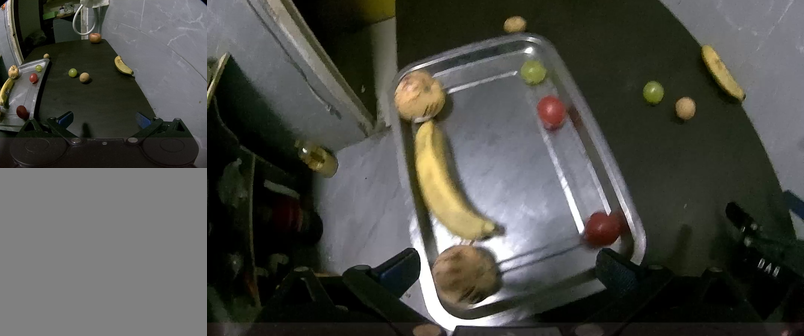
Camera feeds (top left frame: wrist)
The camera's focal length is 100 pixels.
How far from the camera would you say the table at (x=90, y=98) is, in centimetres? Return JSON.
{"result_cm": 23.1}
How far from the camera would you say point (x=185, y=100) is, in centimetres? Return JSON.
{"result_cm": 12.6}
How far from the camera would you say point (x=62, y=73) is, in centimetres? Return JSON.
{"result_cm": 29.3}
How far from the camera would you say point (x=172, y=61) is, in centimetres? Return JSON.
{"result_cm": 14.5}
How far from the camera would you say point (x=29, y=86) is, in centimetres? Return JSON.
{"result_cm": 24.2}
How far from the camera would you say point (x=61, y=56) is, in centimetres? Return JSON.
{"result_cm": 37.7}
